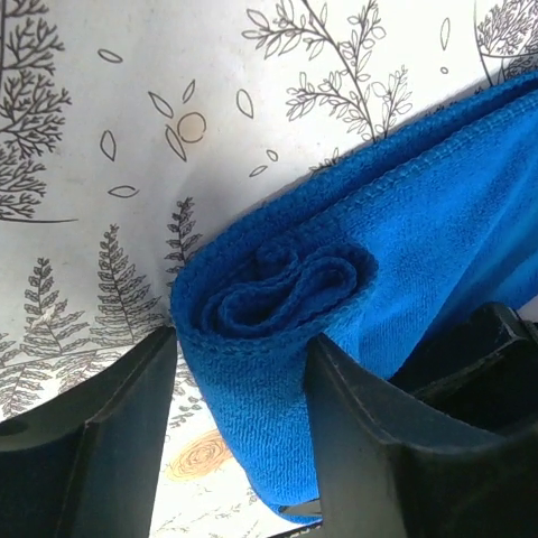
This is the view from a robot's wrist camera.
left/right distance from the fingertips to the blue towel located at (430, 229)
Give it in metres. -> 0.065 m right.
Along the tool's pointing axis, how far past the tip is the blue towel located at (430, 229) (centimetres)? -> Approximately 3.6 cm.
